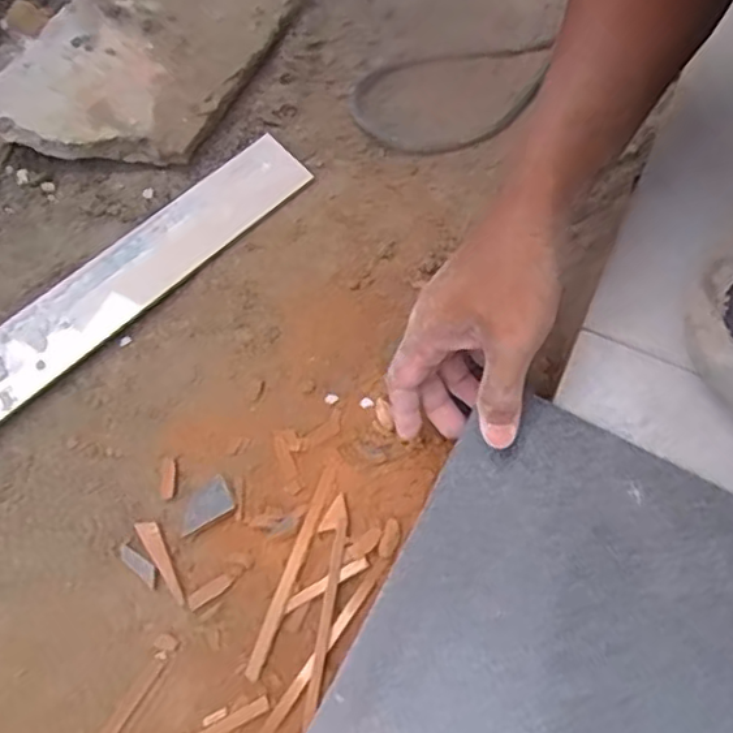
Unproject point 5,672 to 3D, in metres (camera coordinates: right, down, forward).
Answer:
(-0.208, 0.174, 0.462)

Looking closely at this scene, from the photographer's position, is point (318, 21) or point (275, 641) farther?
point (318, 21)

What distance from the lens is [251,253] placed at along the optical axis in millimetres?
551

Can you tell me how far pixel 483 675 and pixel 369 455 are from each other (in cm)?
14.7

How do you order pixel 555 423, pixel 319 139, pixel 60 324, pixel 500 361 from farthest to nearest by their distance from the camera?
pixel 319 139 → pixel 60 324 → pixel 555 423 → pixel 500 361

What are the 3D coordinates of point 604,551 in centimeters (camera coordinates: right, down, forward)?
(12.5, 9.5, 40.6)

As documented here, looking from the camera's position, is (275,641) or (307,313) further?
(307,313)

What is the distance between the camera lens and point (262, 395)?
509 mm

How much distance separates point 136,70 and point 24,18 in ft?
0.57

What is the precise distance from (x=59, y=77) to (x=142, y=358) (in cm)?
22.6

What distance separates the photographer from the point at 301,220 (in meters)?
0.56

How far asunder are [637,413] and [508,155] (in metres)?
0.24

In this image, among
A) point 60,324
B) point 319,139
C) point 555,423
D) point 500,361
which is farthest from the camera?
point 319,139

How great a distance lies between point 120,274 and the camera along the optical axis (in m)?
0.53

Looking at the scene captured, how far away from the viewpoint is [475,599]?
1.317 ft

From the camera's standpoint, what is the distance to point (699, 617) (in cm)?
39.3

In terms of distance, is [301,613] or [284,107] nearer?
[301,613]

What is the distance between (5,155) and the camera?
571 millimetres

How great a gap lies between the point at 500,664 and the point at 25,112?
475mm

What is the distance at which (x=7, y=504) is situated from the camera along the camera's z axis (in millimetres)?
494

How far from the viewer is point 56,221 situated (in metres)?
0.57

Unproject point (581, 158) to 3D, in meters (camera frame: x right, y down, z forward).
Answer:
(0.112, -0.109, 0.379)

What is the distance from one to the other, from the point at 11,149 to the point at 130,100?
10.4 cm
